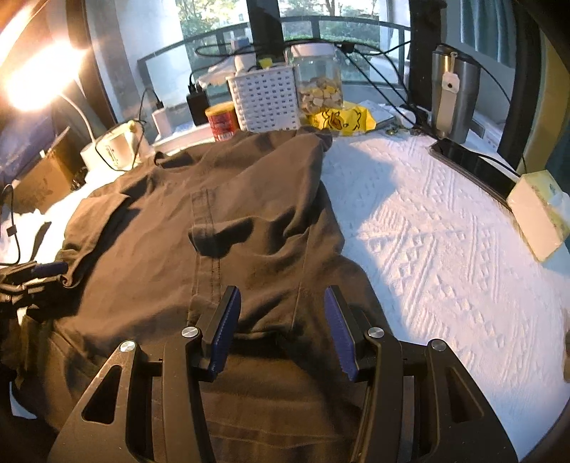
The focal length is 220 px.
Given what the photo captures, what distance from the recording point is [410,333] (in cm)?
11.8

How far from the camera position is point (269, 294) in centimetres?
14.3

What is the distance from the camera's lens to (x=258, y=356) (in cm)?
12.1

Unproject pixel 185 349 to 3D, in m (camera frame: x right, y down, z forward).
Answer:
(-0.034, 0.041, 0.064)

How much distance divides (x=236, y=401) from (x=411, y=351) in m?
0.10

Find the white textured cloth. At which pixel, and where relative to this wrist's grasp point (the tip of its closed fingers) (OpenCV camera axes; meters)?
(420, 228), offset (0.124, -0.040, 0.042)

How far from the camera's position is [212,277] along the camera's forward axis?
165 mm

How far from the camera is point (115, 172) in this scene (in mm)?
363

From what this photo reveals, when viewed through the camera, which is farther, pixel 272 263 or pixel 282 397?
pixel 272 263

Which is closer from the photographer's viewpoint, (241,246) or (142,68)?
(241,246)

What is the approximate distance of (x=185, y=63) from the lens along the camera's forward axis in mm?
1331

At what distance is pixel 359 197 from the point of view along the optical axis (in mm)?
209

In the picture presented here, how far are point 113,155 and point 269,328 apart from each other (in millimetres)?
460

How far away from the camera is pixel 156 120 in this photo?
33.4 cm

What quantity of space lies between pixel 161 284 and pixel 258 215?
107 millimetres

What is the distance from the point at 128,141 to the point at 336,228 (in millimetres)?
404

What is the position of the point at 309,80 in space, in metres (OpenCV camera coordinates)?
(0.038, -0.218, 0.260)

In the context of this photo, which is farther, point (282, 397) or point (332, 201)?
point (332, 201)
